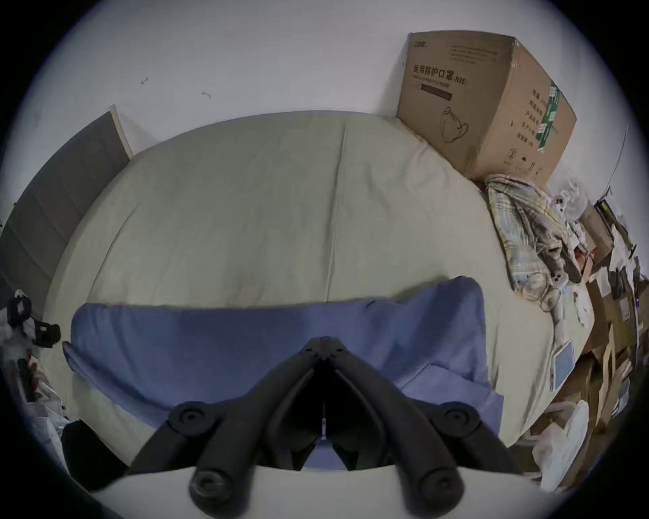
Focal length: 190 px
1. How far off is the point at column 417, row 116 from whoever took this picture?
60.0 centimetres
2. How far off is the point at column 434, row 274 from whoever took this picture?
24.2 centimetres
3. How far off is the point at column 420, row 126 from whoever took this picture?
60.0 centimetres
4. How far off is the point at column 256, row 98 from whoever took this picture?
63.9 centimetres
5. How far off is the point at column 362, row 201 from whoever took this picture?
32.1 centimetres
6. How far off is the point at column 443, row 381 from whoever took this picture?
15.6 centimetres
